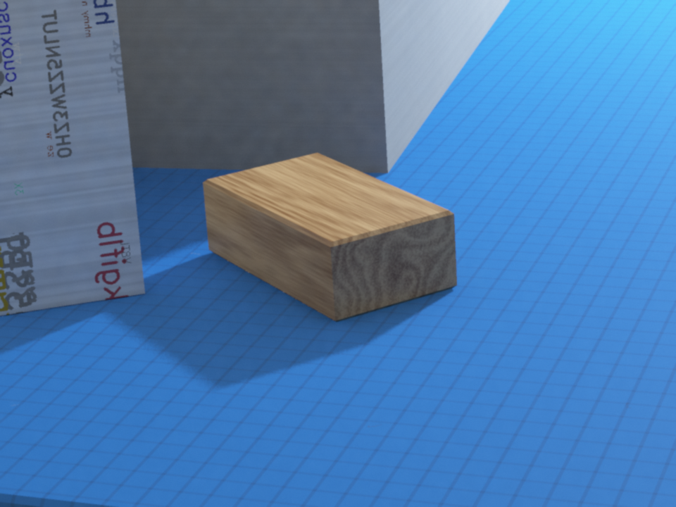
depth at the surface at <305, 438> = 26 inches
the surface at <2, 109> depth from viewpoint = 29 inches
distance between the surface at <2, 109> and the block at <331, 235> = 5 inches
the block at <331, 235> camera range = 29 inches
the surface at <67, 137> camera depth = 30 inches
the surface at <4, 431> observed depth = 26 inches
the surface at <516, 424> camera distance = 26 inches
